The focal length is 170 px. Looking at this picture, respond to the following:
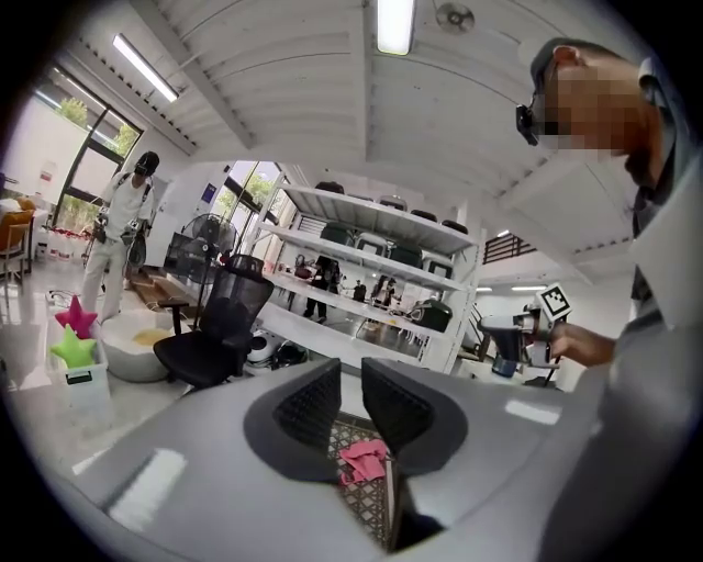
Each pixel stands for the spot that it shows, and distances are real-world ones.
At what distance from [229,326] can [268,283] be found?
44.4 cm

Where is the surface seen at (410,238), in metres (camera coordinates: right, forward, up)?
(0.613, 1.734, 0.445)

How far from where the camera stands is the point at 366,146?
5.347ft

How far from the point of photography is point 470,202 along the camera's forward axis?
1.769m

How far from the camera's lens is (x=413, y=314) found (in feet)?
4.670

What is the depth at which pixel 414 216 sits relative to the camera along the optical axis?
50.21 inches

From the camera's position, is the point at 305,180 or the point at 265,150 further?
the point at 305,180

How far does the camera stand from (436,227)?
1279mm

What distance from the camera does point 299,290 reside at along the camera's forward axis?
1279 mm

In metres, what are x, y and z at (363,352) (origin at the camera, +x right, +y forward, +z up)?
(0.082, 1.460, -0.685)

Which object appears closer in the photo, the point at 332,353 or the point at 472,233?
the point at 332,353

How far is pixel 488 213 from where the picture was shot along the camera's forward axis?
1.815 meters

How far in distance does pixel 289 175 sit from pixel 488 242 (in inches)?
322.59

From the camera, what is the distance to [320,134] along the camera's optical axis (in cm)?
176.0

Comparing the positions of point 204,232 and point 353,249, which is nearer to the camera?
point 353,249

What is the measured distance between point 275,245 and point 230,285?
6.357 metres

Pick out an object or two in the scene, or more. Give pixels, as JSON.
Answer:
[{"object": "cloth", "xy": [361, 462]}]

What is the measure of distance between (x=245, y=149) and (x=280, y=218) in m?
4.806
